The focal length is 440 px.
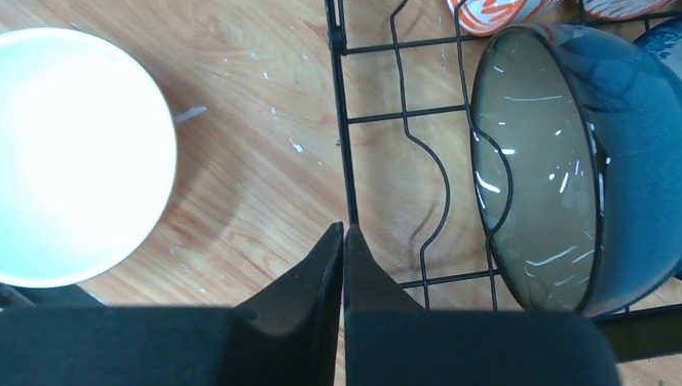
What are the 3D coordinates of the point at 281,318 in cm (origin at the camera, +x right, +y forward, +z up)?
(-1.0, 7.4, -2.1)

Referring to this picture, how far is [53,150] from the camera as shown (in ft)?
0.848

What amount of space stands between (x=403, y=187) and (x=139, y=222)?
0.142 meters

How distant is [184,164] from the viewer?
0.259 m

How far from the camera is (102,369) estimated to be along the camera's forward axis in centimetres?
3.3

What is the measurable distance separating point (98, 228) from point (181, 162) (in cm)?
5.5

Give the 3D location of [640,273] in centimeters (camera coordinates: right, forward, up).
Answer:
(10.0, 14.2, -2.7)

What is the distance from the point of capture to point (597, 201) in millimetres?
135

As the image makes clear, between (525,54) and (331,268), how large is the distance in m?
0.130

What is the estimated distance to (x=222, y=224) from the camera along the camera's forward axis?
0.847ft

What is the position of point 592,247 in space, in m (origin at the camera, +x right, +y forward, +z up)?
(0.083, 0.142, -0.018)

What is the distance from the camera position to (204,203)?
258mm

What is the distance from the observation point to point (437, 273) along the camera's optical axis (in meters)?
0.256

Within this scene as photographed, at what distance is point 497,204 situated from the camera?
22.0cm

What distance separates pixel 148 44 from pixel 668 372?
0.361m

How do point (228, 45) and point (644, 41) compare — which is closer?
point (644, 41)

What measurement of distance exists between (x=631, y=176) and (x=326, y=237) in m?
0.097

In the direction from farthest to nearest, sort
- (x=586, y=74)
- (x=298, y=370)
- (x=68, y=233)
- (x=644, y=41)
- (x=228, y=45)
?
(x=228, y=45) → (x=68, y=233) → (x=644, y=41) → (x=586, y=74) → (x=298, y=370)

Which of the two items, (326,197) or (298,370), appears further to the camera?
(326,197)

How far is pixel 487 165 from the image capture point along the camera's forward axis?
0.745 ft

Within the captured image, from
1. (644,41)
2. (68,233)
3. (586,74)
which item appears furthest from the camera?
(68,233)

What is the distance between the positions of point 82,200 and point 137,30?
0.103m

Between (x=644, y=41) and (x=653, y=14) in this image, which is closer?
(x=644, y=41)
